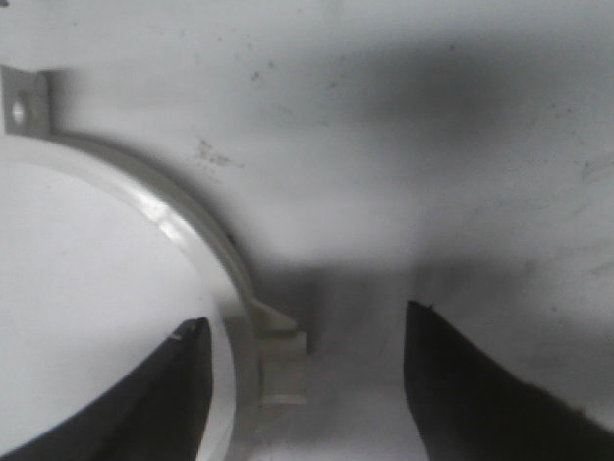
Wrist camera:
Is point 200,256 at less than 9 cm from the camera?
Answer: no
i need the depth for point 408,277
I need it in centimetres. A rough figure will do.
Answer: Looks like 14 cm.
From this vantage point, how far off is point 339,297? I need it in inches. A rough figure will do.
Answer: I'd estimate 5 in.
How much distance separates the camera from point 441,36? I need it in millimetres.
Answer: About 129 mm.
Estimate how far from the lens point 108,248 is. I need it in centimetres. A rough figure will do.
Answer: Looks like 13 cm.
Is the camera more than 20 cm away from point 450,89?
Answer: no
